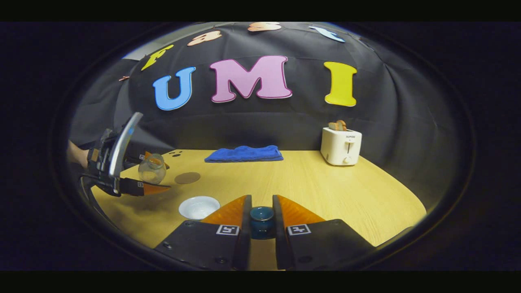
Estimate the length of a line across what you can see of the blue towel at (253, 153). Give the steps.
True span ≈ 35.0 cm
Edge pixels: (211, 154), (280, 153)
Span in the image = √((280 - 211)² + (154 - 153)²) = 69 px
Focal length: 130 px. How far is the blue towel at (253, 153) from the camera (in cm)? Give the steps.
Distance from the camera = focal length · true span / span in the image = 130 · 35.0 / 69 = 65.9 cm
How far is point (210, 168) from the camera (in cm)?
51.7
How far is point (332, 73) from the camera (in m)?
0.457
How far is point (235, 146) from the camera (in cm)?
71.1
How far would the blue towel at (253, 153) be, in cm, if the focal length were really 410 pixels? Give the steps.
Distance from the camera = focal length · true span / span in the image = 410 · 35.0 / 69 = 208.0 cm
